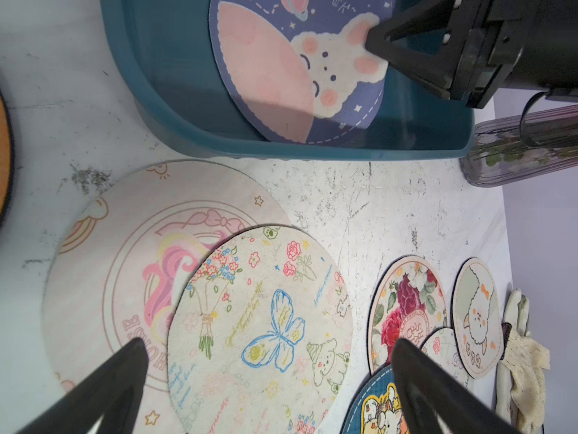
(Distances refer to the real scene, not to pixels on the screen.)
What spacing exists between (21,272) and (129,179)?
72 mm

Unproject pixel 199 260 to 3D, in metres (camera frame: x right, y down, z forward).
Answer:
(-0.067, 0.031, 0.178)

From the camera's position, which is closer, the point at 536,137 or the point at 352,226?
the point at 352,226

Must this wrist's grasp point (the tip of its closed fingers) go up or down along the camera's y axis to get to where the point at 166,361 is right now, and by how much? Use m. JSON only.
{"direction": "down", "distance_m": 0.043}

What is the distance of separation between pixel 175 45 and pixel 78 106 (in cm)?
7.6

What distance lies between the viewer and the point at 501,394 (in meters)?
0.442

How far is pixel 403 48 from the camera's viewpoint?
21.3cm

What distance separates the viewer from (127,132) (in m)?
0.155

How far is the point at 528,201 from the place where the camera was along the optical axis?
52.9 cm

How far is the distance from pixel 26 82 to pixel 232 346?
0.673ft

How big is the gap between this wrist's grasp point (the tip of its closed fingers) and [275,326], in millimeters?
121

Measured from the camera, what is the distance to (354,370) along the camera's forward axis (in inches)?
10.30

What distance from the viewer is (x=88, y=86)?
5.68 inches

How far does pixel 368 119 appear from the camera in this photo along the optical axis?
0.284 meters

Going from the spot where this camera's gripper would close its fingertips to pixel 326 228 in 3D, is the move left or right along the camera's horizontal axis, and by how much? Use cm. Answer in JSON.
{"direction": "right", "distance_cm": 4.3}

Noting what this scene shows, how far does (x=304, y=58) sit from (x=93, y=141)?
7.47 inches

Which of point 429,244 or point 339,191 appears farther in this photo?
point 429,244

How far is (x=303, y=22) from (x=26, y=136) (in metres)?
0.232

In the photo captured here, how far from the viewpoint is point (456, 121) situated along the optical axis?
29.0 centimetres

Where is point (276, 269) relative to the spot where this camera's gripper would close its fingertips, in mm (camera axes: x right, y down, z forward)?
(-6, -6, 119)

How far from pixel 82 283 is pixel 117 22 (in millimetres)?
131

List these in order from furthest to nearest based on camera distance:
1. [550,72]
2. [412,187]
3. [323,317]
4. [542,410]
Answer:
[542,410], [412,187], [323,317], [550,72]

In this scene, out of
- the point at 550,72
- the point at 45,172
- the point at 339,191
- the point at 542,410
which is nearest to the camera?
the point at 45,172

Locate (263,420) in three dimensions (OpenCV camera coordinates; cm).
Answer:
(-2.1, 15.4, 19.8)

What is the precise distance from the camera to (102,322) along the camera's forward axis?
142 mm

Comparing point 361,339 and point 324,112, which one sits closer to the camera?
point 324,112

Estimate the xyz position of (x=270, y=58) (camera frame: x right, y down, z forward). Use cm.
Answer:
(-1.7, -13.1, 21.2)
